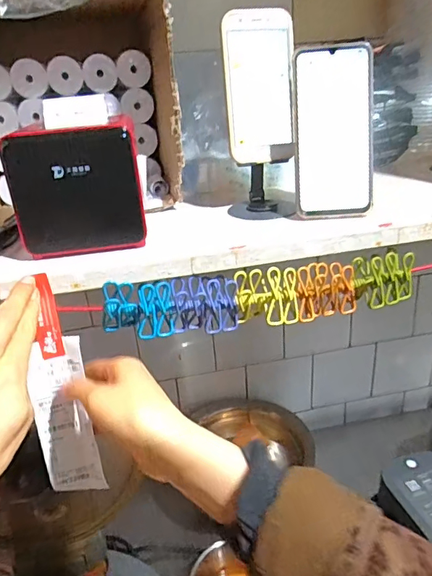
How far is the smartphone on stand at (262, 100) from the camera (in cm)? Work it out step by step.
Opposite edges: (256, 8), (259, 220)
True size across the view ≈ 23.1 cm
Size in pixels = √((259 − 256)² + (220 − 8)²) = 212 px
Focal length ≈ 450 px
Distance = focal length × true size / size in pixels = 450 × 23.1 / 212 = 49.0 cm
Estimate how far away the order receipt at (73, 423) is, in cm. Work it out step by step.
Opposite edges: (64, 335), (94, 489)
True size across the view ≈ 14.2 cm
Size in pixels = √((94 − 64)² + (489 − 335)²) = 157 px
Distance = focal length × true size / size in pixels = 450 × 14.2 / 157 = 40.7 cm
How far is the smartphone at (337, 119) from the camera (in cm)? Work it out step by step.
Opposite edges: (334, 43), (334, 217)
True size across the view ≈ 18.0 cm
Size in pixels = 217 − 43 = 174 px
Distance = focal length × true size / size in pixels = 450 × 18.0 / 174 = 46.6 cm
